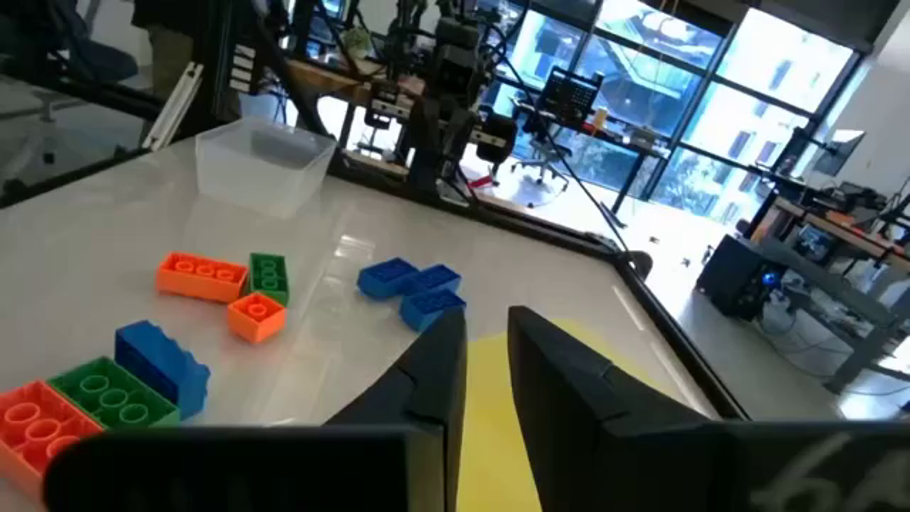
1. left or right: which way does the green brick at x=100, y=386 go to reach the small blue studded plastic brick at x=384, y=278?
Right
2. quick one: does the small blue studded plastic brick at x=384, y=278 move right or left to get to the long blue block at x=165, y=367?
Left
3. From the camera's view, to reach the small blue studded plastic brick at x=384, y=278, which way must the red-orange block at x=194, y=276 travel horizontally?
Right
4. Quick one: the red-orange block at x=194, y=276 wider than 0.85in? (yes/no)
Yes
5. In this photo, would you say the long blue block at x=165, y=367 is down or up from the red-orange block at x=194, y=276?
Down
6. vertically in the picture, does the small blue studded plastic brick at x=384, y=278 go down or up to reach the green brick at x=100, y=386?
Down
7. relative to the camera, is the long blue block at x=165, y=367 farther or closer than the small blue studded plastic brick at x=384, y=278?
Closer
